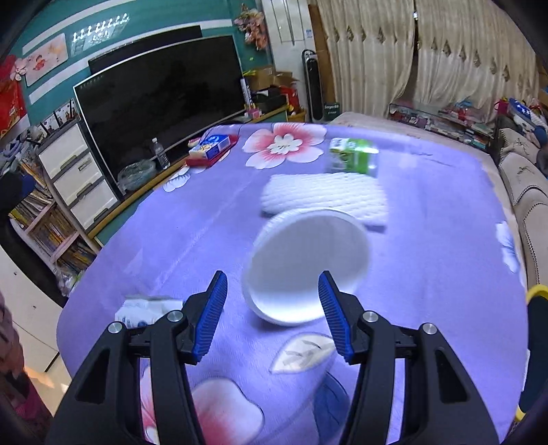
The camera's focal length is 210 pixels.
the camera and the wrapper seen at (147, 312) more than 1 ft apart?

No.

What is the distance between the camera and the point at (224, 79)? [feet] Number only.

5.1

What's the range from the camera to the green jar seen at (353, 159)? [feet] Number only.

0.8

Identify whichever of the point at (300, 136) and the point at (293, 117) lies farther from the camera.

point at (293, 117)

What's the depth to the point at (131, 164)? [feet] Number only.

4.0

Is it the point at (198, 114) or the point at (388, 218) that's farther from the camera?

point at (198, 114)

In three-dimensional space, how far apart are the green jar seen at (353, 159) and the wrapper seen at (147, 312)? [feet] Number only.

1.0

